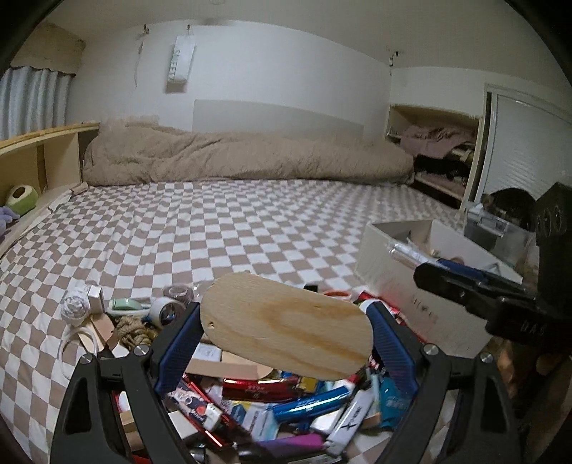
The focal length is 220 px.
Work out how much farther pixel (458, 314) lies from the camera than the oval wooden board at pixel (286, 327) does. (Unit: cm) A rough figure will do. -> about 12 centimetres
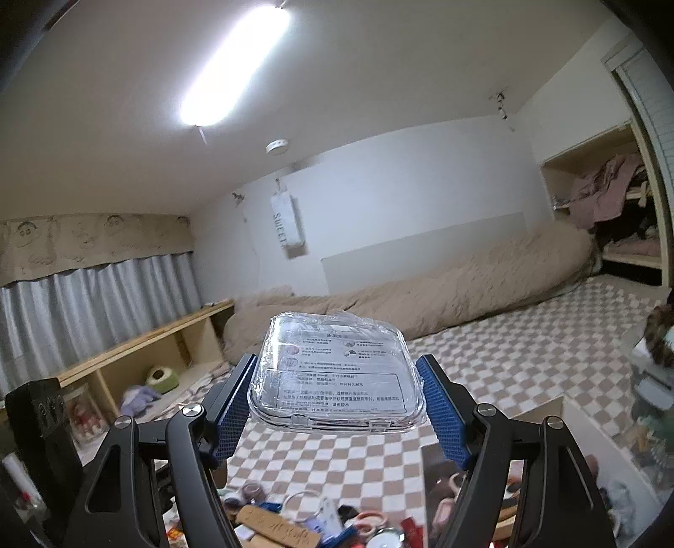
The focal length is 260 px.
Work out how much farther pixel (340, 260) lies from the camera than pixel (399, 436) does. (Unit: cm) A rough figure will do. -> about 85 centimetres
